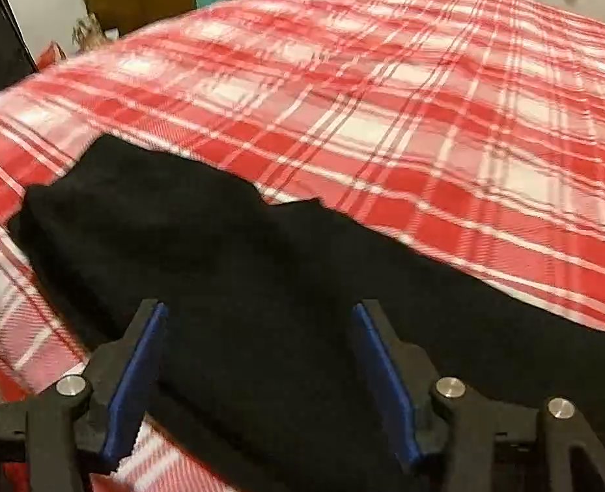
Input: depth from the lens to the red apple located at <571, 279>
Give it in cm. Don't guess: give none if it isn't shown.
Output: none
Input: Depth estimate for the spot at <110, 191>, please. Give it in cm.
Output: 27 cm
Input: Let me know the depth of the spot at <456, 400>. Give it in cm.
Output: 8 cm
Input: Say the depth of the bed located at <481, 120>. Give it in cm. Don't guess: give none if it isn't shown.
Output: 38 cm
